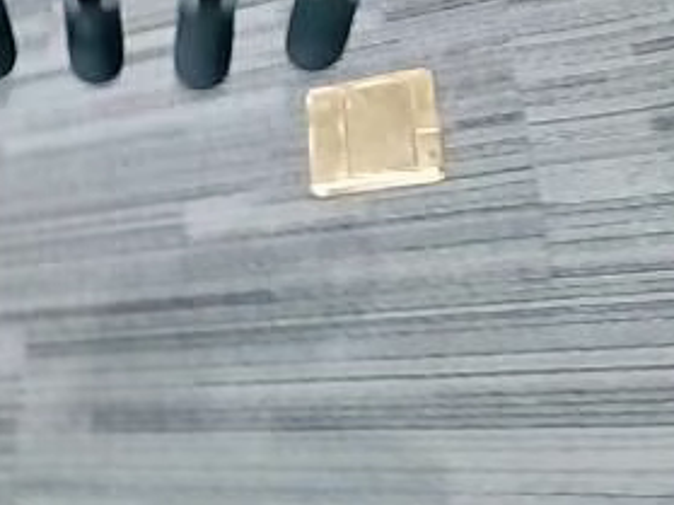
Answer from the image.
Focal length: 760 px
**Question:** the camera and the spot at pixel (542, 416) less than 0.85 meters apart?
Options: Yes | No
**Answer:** Yes

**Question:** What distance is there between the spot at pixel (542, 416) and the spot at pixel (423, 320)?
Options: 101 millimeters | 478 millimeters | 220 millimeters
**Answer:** 101 millimeters

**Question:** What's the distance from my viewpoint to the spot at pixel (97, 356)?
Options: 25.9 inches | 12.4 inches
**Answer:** 25.9 inches

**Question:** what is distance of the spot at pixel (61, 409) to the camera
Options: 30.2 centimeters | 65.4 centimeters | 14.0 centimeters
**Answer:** 65.4 centimeters

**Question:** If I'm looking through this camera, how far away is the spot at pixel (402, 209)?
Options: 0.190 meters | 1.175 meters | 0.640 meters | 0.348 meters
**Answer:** 0.640 meters

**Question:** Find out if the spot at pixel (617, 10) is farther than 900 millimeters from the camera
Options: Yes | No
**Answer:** No

